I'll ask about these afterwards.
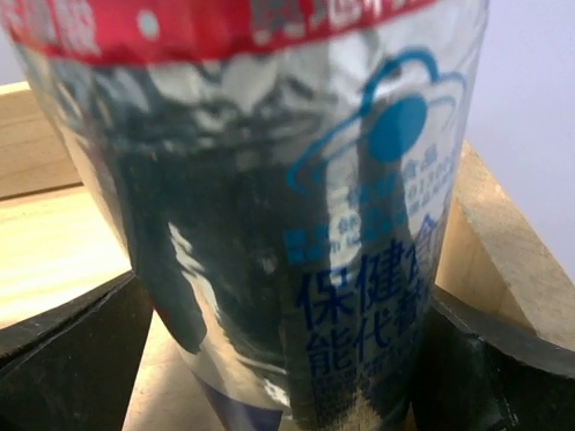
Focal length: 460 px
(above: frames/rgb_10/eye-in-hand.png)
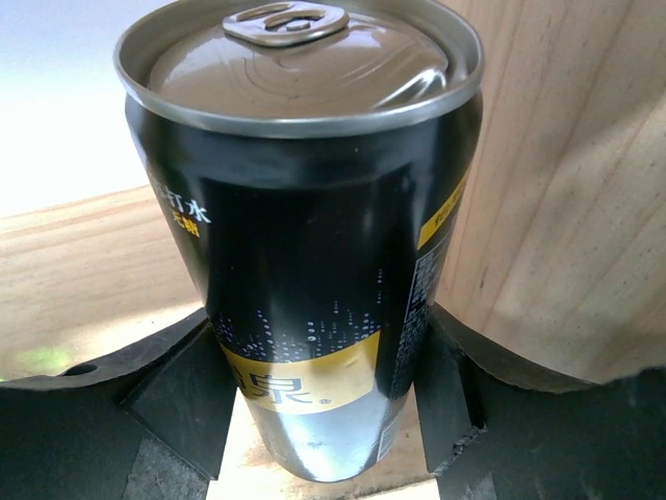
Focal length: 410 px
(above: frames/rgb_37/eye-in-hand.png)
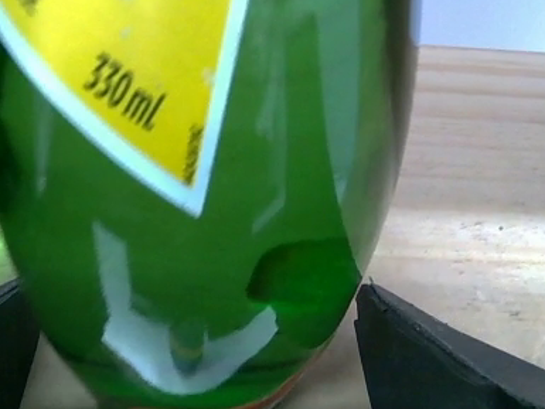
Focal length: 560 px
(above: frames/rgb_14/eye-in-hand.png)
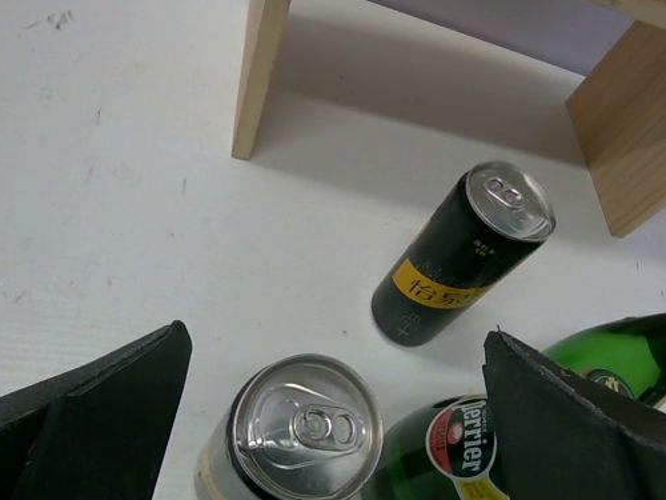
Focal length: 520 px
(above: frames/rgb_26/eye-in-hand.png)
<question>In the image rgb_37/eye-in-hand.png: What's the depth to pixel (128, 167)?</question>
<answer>In camera coordinates, pixel (128, 167) has a depth of 26.6 cm.</answer>
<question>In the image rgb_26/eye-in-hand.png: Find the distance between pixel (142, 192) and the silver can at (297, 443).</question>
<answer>The silver can at (297, 443) lies at a distance from pixel (142, 192) of about 26.3 cm.</answer>
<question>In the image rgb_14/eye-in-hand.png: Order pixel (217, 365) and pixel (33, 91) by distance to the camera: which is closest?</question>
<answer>Comparing pixel (217, 365) and pixel (33, 91), the smaller distance from the camera belongs to pixel (33, 91).</answer>
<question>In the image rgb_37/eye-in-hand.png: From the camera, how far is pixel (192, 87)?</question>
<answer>The range from the camera to pixel (192, 87) is 6.2 cm.</answer>
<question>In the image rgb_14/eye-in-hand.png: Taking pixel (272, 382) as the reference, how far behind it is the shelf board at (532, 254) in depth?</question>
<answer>How much farther the shelf board at (532, 254) is than pixel (272, 382) from the camera: 7.7 cm.</answer>
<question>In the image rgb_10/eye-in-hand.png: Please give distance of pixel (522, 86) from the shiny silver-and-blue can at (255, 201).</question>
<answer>Measured point to point, pixel (522, 86) and the shiny silver-and-blue can at (255, 201) are 32.9 cm apart.</answer>
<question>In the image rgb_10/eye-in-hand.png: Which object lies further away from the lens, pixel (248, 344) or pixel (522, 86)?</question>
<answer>From the camera's viewpoint, the farther of pixel (248, 344) and pixel (522, 86) is pixel (522, 86).</answer>
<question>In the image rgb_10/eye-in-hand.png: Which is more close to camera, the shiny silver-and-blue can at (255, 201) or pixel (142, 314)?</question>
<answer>Weighing the shiny silver-and-blue can at (255, 201) against pixel (142, 314) for camera distance, the nearer is the shiny silver-and-blue can at (255, 201).</answer>
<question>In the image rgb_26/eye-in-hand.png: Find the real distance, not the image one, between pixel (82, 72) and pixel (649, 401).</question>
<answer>distance from pixel (82, 72) to pixel (649, 401) is roughly 45.9 cm</answer>
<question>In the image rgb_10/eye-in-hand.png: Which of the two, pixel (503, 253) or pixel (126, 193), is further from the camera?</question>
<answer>In terms of distance to the camera, between pixel (503, 253) and pixel (126, 193) the larger belongs to pixel (503, 253).</answer>
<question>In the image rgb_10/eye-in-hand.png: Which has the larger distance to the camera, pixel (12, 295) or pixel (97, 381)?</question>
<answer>Of pixel (12, 295) and pixel (97, 381), the more distant from the viewpoint is pixel (12, 295).</answer>
